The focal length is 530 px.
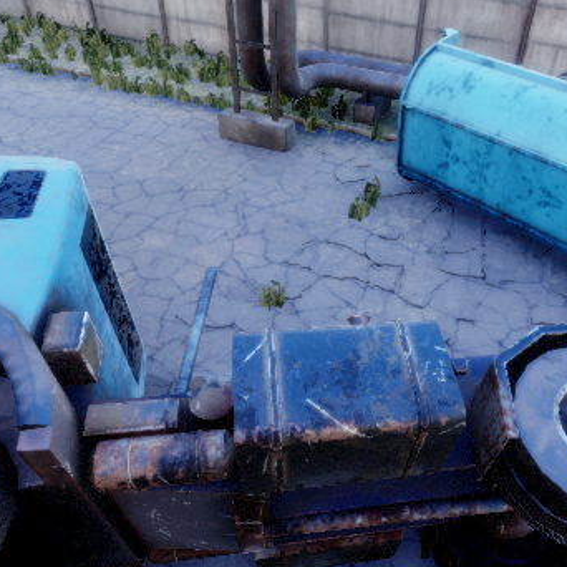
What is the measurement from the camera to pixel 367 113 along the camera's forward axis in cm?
1417

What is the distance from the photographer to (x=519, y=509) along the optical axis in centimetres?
335

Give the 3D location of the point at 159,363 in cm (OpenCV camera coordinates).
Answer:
(-164, 114, 755)

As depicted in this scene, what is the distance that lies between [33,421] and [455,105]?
337 inches

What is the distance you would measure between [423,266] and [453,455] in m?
5.80

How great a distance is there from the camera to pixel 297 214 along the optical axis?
10599mm

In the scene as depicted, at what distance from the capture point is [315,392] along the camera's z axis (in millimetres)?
3149

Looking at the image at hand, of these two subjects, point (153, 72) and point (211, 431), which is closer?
point (211, 431)

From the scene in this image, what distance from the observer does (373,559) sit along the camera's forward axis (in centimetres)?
519

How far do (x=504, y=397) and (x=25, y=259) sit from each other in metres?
3.50

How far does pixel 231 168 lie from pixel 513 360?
31.0ft

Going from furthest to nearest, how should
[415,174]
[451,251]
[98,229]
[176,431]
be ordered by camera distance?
[415,174], [451,251], [98,229], [176,431]

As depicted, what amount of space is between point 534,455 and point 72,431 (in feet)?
9.63

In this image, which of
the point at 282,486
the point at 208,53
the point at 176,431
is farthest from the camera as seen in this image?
the point at 208,53

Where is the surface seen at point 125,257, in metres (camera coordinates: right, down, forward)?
(-2.62, -0.40, 9.58)

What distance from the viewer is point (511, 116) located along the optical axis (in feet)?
28.2

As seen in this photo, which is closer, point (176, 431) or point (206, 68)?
point (176, 431)

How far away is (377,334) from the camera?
343cm

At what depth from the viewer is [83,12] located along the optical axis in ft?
66.4

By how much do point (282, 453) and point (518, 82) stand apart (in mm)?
8398

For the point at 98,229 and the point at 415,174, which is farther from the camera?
the point at 415,174

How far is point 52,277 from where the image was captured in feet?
13.4

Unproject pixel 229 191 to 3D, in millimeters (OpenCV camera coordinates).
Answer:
(-1024, -1866, 11432)
